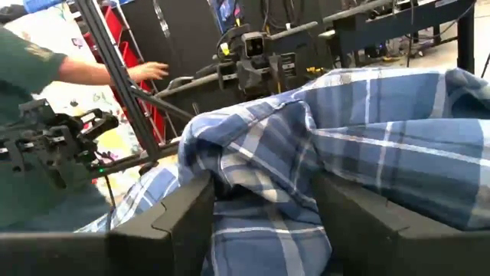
Operator: depth of the plaid shirt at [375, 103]
A. 18cm
B. 34cm
C. 10cm
Robot: C
Operator: Before grasping the plaid shirt, does the gripper need to go left?
A. Yes
B. No
Robot: B
